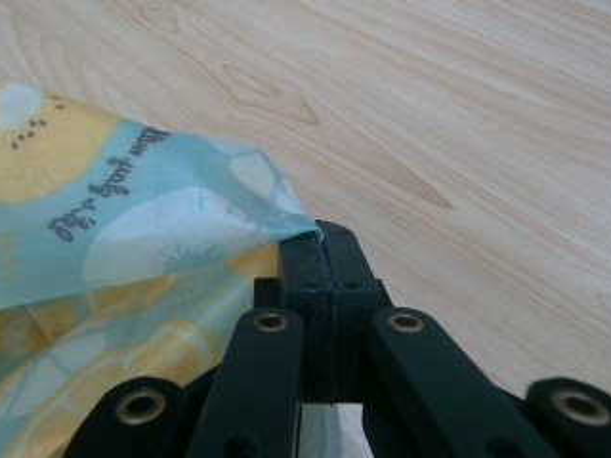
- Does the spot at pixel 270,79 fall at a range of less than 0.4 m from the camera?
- Yes
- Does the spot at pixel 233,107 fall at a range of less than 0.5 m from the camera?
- Yes
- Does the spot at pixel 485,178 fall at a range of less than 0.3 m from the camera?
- Yes
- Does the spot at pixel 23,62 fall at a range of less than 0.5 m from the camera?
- Yes
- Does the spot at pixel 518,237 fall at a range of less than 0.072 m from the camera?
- No
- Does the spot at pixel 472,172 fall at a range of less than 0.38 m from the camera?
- Yes
